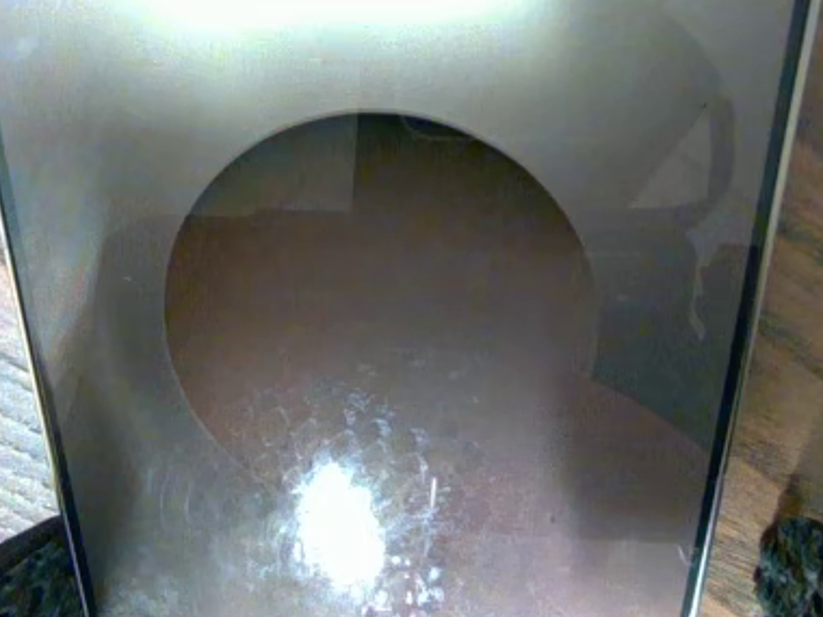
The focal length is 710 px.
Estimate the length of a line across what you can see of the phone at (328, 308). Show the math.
Real span ≈ 8.4 cm
Opposite edges: (22, 308), (756, 308)
Span in pixels = 756 - 22 = 734 px
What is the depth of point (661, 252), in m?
0.08
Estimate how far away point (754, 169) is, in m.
0.07
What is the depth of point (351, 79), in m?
0.07
